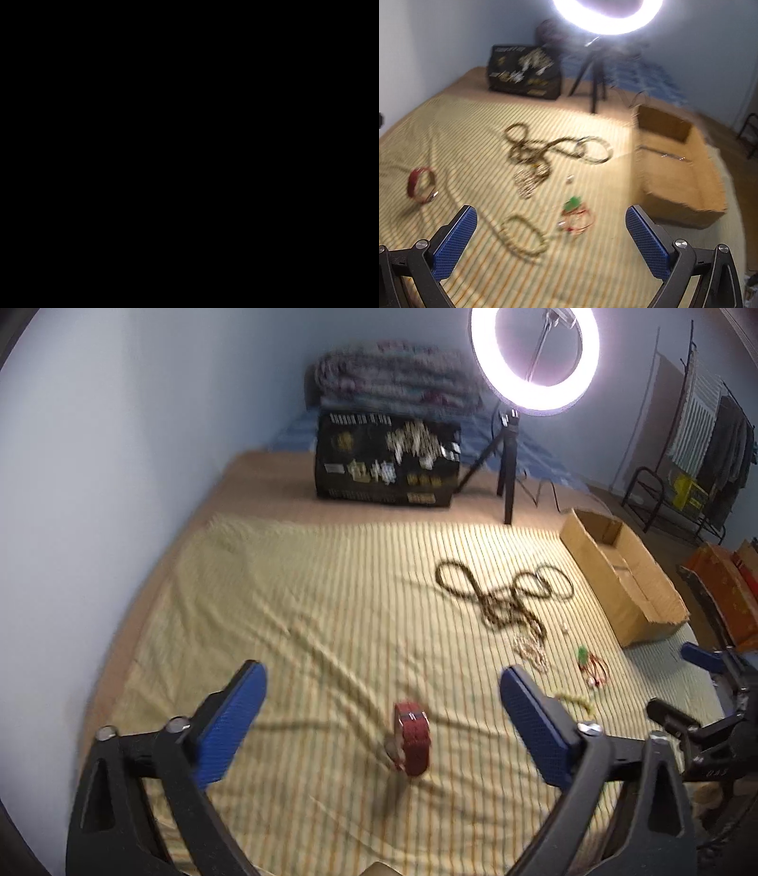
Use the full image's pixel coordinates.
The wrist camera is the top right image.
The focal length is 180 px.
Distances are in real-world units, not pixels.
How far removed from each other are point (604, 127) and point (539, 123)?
0.149 meters

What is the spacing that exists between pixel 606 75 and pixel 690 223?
740mm

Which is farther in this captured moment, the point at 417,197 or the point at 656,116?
the point at 656,116

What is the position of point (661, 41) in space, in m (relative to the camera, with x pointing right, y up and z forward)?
(0.868, 1.011, 1.201)

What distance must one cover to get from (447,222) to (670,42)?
1859 millimetres

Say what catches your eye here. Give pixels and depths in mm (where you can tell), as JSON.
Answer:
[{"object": "pale bead bracelet", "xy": [523, 237]}, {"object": "tangled long bead necklace", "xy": [535, 151]}, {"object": "green charm", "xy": [572, 204], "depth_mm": 249}, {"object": "open cardboard box", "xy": [681, 182], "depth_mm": 291}]

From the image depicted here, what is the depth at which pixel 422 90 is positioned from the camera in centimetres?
42.9

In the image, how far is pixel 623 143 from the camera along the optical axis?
0.363m

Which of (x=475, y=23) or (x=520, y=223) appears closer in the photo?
(x=520, y=223)

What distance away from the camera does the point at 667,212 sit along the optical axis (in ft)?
0.677

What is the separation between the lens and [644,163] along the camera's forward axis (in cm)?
32.1

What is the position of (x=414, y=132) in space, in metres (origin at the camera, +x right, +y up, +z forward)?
(-0.392, 0.059, 0.326)

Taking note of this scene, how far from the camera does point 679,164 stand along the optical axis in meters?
0.330

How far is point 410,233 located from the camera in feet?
0.546

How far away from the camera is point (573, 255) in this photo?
7.67 inches

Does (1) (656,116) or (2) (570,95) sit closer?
(1) (656,116)

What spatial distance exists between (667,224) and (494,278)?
257 mm

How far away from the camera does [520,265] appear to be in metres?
0.176
